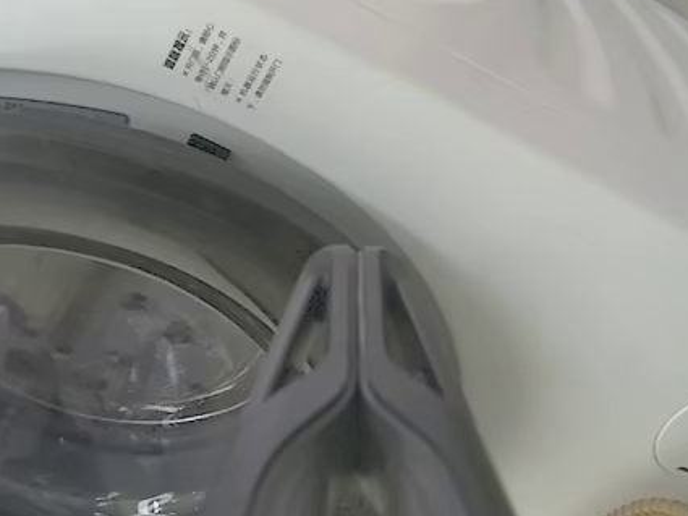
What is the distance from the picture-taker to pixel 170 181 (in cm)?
33.8

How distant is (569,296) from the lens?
1.424 feet

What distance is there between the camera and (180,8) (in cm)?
31.8

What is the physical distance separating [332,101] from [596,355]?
0.737 ft

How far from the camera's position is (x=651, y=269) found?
420 millimetres

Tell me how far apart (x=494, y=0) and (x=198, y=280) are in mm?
243

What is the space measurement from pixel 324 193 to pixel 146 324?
19.8cm

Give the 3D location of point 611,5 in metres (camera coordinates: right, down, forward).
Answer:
(0.209, -0.196, 0.611)

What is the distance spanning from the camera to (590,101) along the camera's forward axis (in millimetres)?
446

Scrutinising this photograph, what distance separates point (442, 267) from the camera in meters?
0.420

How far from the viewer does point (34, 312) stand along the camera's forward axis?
0.509 meters

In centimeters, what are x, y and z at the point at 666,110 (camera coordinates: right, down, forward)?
(20.5, -9.3, 50.6)

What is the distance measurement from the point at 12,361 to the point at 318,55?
1.105 ft

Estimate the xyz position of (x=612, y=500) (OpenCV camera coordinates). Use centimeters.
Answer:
(17.8, 16.1, 56.3)

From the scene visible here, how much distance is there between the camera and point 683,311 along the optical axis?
0.440 meters

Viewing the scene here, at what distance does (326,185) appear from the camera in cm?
37.9

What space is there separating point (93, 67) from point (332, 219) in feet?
0.421
